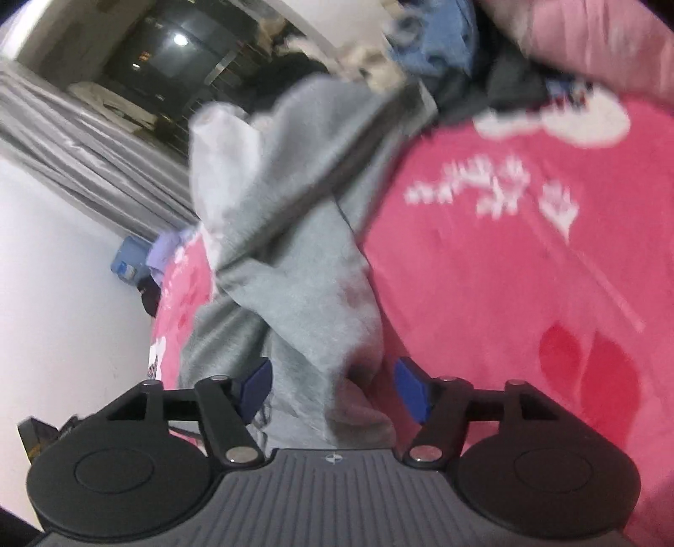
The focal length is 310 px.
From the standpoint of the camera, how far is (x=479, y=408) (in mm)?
78

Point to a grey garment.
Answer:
[303,261]

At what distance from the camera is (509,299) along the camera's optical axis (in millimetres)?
182

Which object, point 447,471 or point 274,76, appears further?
point 274,76

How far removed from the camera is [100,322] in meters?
1.309

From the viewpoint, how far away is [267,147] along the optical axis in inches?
13.49

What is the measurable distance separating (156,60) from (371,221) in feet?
11.615

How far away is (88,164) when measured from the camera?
1.326 metres

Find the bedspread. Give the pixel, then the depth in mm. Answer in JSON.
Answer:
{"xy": [505, 274], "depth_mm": 193}

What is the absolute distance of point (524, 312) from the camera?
170 mm

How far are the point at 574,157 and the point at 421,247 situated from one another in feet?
0.529

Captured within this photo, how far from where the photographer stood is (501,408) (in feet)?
0.241

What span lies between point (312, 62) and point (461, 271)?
46.3 cm

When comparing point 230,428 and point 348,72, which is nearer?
point 230,428

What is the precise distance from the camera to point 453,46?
28.3cm

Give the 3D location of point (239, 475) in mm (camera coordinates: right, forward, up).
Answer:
(-18, 49, -35)

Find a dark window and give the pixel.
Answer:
(168, 63)

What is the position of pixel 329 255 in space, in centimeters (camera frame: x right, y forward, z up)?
(-0.5, 31.5, 3.3)

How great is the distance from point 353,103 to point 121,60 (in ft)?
11.684

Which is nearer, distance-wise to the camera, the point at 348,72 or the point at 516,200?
the point at 516,200
